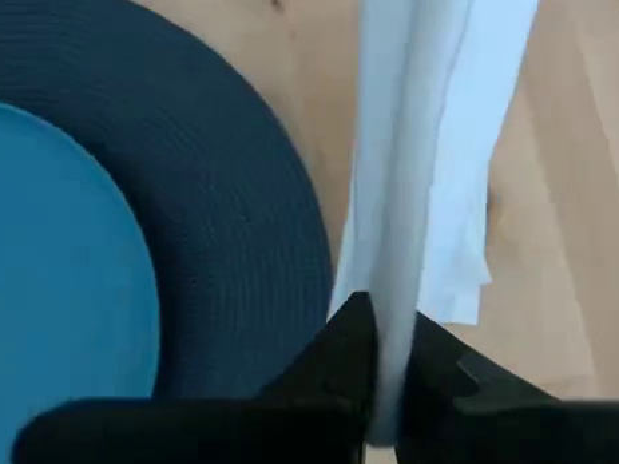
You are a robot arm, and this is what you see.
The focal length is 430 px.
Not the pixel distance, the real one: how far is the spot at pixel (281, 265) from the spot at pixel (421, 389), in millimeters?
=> around 181 millimetres
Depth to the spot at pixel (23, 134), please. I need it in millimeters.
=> around 251 millimetres
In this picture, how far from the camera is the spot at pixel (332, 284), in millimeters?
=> around 243 millimetres
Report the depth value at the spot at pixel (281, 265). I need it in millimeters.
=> around 245 millimetres
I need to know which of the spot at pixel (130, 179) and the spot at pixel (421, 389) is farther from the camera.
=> the spot at pixel (130, 179)
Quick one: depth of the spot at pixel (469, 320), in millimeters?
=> around 239 millimetres
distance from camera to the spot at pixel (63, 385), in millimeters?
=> around 240 millimetres
